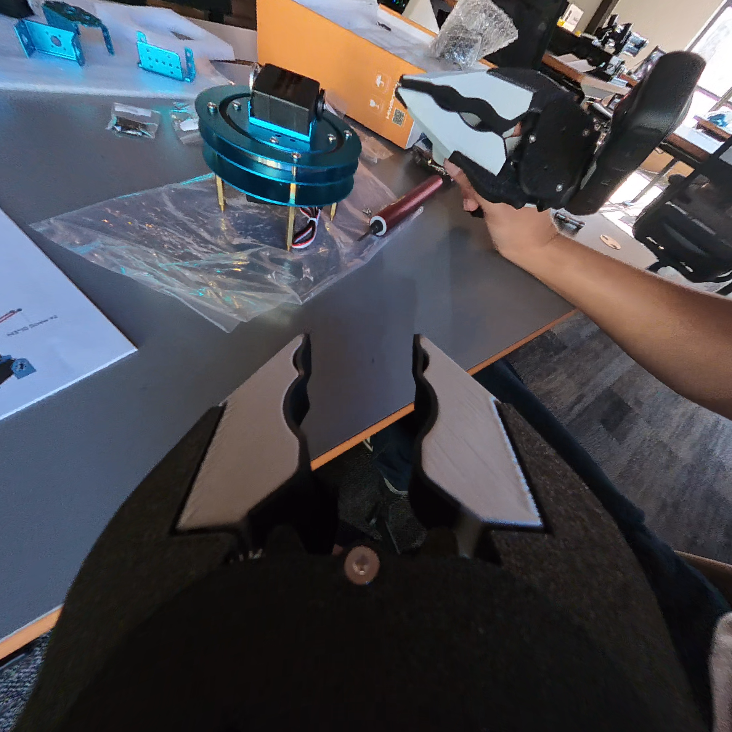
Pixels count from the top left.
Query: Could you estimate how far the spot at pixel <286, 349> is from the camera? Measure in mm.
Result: 119 millimeters
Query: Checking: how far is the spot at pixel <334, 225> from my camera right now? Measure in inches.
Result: 12 inches
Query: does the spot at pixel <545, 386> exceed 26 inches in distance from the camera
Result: yes
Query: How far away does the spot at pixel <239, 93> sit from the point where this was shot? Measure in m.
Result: 0.24 meters
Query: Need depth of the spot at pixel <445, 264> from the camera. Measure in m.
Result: 0.32 meters
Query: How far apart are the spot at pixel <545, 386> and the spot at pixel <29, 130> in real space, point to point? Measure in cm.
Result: 158 centimeters
